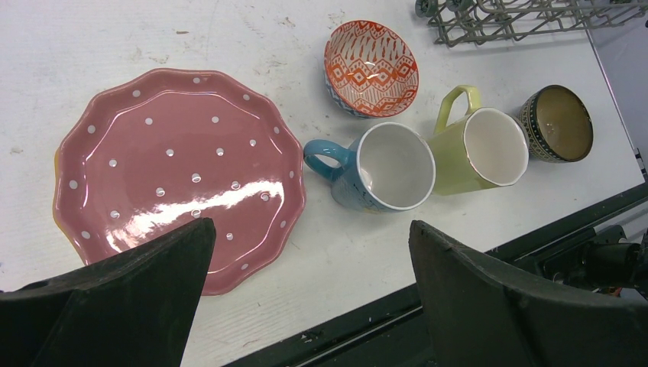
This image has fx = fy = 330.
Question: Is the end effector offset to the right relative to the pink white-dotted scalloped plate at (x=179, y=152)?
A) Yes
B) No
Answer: A

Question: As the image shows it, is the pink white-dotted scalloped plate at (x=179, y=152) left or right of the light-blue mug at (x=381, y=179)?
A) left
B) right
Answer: A

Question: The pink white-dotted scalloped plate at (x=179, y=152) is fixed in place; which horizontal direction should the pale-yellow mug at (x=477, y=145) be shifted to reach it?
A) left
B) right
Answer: A

